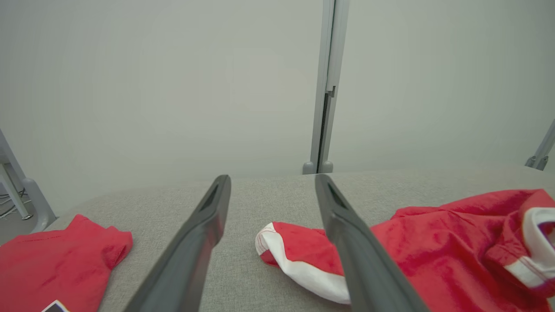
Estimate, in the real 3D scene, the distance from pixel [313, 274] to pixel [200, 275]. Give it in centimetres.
roughly 15.1 cm
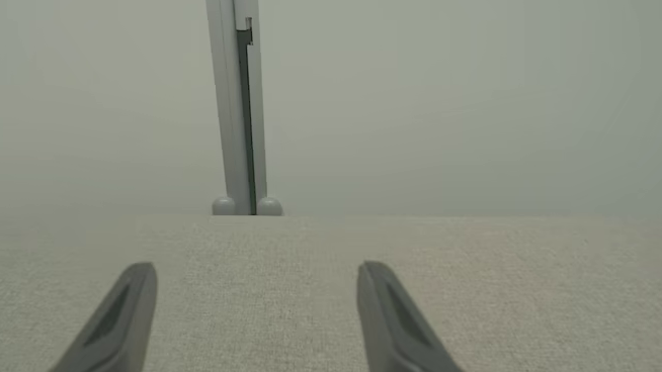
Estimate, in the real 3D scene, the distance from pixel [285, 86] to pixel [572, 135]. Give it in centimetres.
roughly 40.0 cm
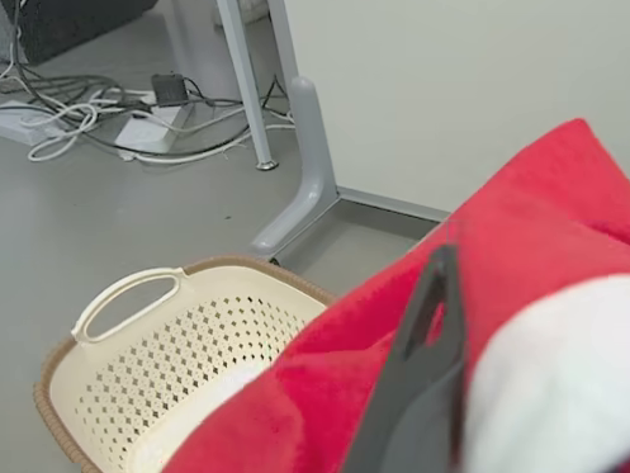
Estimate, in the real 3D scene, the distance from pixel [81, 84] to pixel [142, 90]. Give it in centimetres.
roughly 18.9 cm
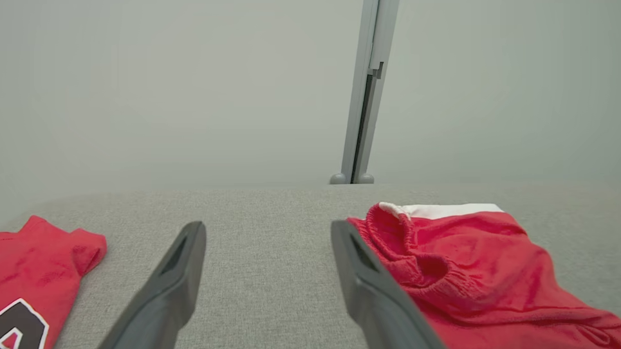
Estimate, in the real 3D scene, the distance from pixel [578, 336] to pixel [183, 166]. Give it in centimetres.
roughly 74.2 cm
